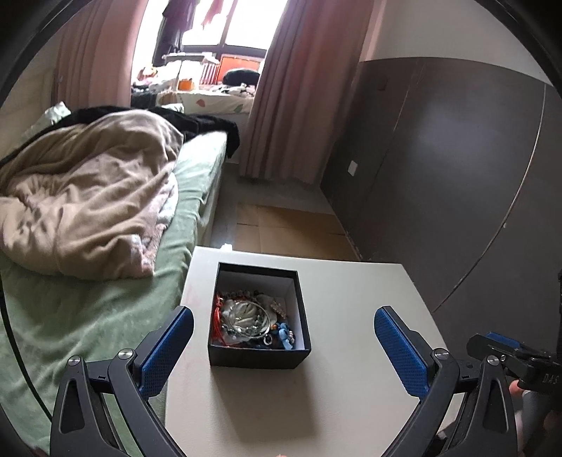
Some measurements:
| the surface at <162, 261> distance from viewpoint | 31.5 cm |
| the surface at <134, 89> depth | 119.0 cm |
| range to the surface at <269, 242> | 112.0 cm |
| nearest pick (the surface at <287, 156>, the surface at <316, 108>) | the surface at <316, 108> |
